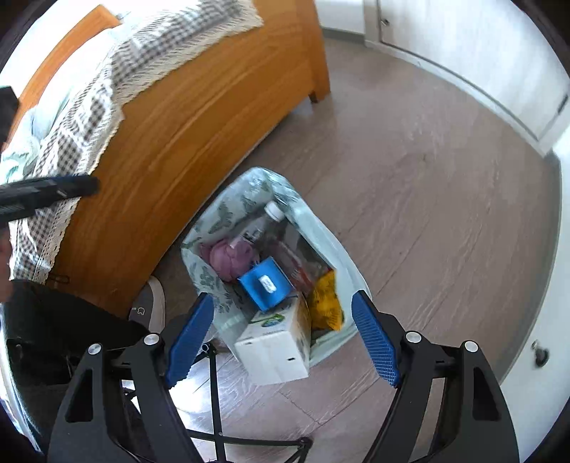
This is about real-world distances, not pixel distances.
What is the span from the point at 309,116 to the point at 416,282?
56.9 cm

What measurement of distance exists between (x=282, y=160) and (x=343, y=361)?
54.7 centimetres

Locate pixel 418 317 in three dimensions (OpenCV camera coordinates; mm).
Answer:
(302, 183, 401)

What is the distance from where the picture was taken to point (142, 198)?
39.0cm

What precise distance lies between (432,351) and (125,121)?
44.2cm

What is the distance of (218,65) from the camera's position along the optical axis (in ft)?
1.020

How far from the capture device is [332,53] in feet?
2.309

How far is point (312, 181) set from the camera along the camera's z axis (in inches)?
21.94

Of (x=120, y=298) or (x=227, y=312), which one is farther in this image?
(x=120, y=298)

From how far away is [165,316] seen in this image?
563 millimetres

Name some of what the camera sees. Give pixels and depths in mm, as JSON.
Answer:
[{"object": "open trash bag", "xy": [228, 221], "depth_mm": 361}, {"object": "floor", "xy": [428, 199], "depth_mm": 459}, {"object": "grey slipper", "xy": [151, 306], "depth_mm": 529}]

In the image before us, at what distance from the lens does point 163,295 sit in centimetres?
57.7

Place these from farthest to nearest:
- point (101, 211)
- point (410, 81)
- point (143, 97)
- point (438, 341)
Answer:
1. point (410, 81)
2. point (438, 341)
3. point (101, 211)
4. point (143, 97)

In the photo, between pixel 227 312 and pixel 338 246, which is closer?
pixel 338 246

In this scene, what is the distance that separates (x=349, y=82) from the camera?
62.7 cm

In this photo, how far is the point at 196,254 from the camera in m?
0.341

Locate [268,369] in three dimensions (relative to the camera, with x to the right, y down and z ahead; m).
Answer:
(-0.018, 0.167, 0.239)

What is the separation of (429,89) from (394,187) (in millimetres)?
496
